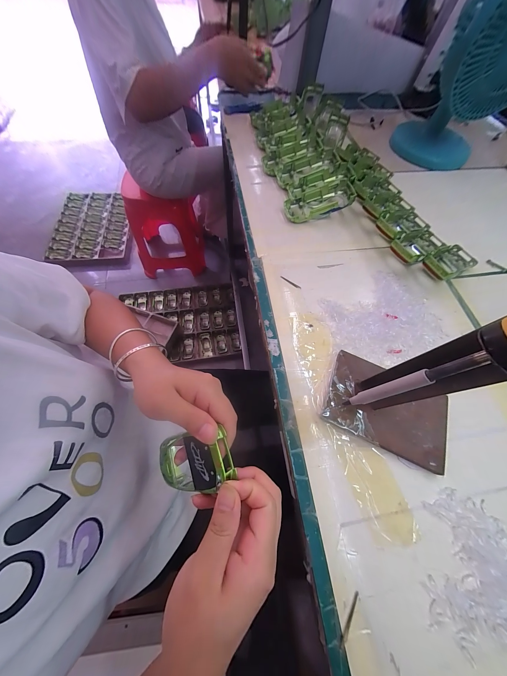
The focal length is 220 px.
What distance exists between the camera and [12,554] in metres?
0.14

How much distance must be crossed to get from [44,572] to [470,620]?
0.37 metres

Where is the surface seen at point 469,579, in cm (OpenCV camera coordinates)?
(21.6, 24.2, 21.8)

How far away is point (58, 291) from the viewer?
25.3cm

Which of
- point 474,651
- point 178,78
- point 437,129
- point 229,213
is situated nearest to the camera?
point 474,651

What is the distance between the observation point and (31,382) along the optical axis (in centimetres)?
17.9

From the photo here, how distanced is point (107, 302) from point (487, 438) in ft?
1.75

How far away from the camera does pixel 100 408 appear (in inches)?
8.90

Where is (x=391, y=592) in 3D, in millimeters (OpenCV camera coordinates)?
(135, 249, 213)

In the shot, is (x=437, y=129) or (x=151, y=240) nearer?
(x=437, y=129)

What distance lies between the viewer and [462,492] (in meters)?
0.25

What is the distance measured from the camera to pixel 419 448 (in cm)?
26.1

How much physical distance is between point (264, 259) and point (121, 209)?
1.54 metres

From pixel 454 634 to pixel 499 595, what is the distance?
61 mm

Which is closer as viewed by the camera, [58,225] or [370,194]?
[370,194]

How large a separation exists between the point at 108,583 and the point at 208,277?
4.112ft

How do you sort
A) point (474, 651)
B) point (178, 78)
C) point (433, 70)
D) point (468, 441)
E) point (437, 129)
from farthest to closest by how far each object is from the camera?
point (433, 70) → point (437, 129) → point (178, 78) → point (468, 441) → point (474, 651)

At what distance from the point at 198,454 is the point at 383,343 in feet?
0.96

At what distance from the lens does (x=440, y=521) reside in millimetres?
239

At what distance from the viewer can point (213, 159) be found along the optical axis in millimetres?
824

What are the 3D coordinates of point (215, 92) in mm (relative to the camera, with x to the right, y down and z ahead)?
(-272, -1751, 1553)

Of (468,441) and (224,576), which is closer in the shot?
(224,576)

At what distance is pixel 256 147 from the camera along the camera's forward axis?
0.54 m
